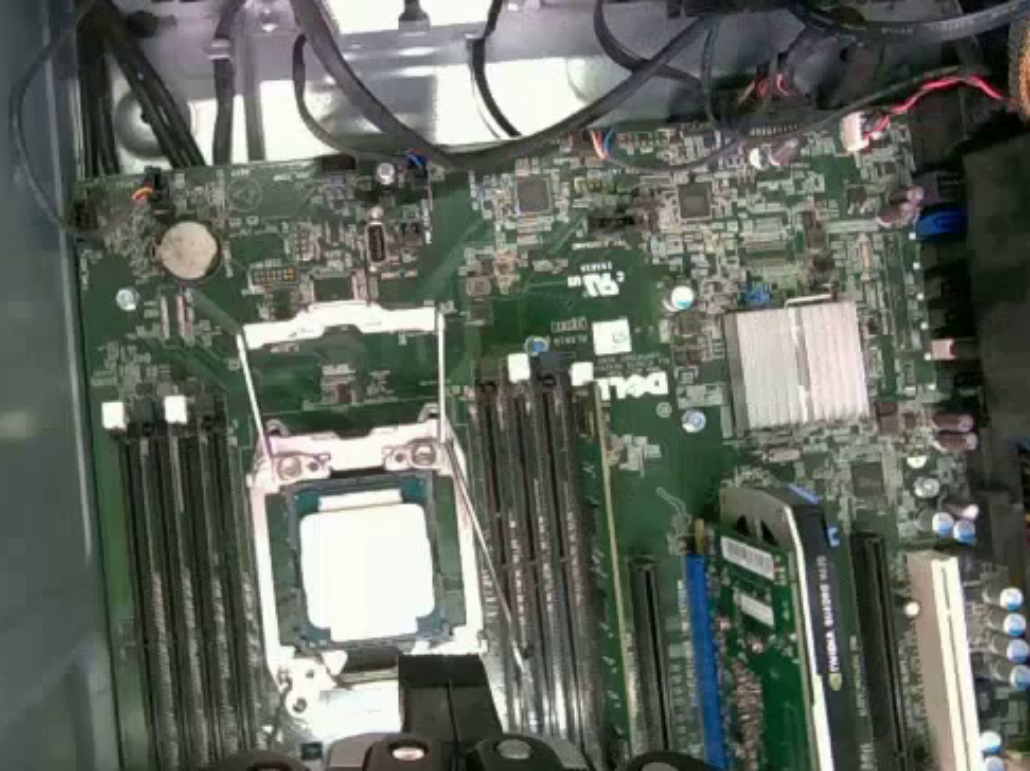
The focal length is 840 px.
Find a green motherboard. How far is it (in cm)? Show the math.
Position in the image: (420, 407)
Edges: (96, 482), (965, 482)
Size in pixels = 965 − 96 = 869 px
Physical size ≈ 31.0 cm
Distance from the camera = focal length × physical size ÷ size in pixels = 840 × 31.0 ÷ 869 = 30.0 cm
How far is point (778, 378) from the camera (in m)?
0.295
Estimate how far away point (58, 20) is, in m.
0.295
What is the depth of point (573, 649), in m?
0.294
